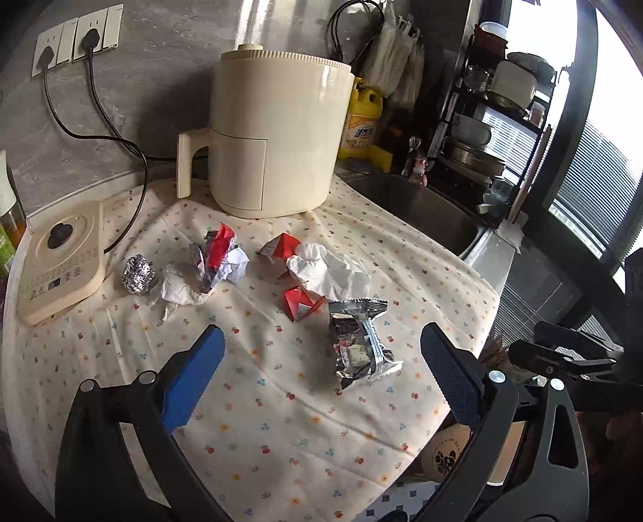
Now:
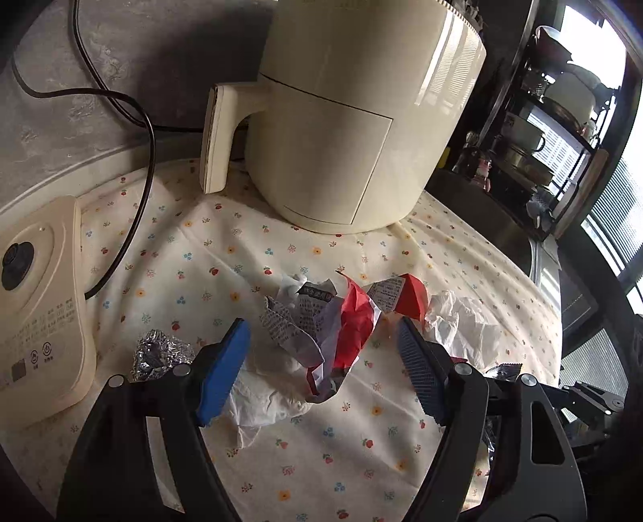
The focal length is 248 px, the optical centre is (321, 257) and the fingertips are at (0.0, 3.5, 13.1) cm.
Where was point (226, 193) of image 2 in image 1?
[191, 198]
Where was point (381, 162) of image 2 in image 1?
[270, 166]
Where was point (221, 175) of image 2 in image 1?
[187, 187]
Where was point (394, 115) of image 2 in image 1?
[268, 136]
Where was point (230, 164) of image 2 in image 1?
[194, 180]
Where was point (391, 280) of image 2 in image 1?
[275, 239]
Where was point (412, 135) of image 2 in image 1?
[288, 145]
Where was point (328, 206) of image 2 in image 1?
[242, 199]
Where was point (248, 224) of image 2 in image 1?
[200, 213]
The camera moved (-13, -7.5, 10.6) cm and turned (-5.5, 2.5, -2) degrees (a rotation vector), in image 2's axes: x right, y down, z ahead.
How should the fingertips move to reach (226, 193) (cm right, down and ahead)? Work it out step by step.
Match in image 1: (191, 198)
Lens distortion: too large to triangulate
Estimated depth ≈ 23.9 cm
Right of the camera ≈ -9.9 cm
Down from the camera ≈ -6.6 cm
From the fingertips = (right, down, depth) − fingertips = (-9.9, -6.6, 23.9) − (0.0, 3.5, 13.1) = (-9.9, -10.1, 10.8) cm
Would closing now pinch that exact spot? no
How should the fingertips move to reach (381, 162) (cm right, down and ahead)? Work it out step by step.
Match in image 1: (270, 166)
Lens distortion: too large to triangulate
Estimated depth ≈ 19.1 cm
Right of the camera ≈ 5.0 cm
Down from the camera ≈ -7.9 cm
From the fingertips = (right, down, depth) − fingertips = (5.0, -7.9, 19.1) − (0.0, 3.5, 13.1) = (5.0, -11.4, 6.0) cm
Would closing now pinch that exact spot? no
